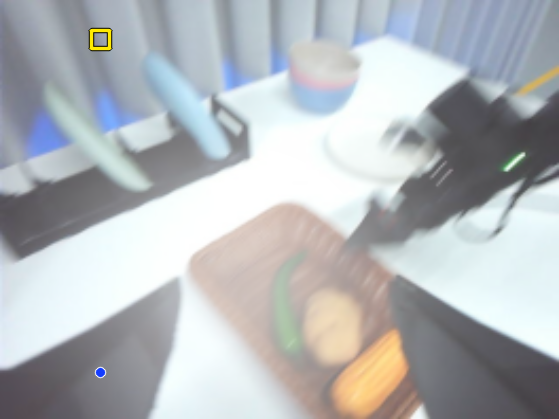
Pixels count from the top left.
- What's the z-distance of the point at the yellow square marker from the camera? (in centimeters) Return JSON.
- {"estimate_cm": 69.9}
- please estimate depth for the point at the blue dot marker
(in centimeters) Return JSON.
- {"estimate_cm": 8.3}
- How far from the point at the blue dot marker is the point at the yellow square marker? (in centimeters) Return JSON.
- {"estimate_cm": 75.7}
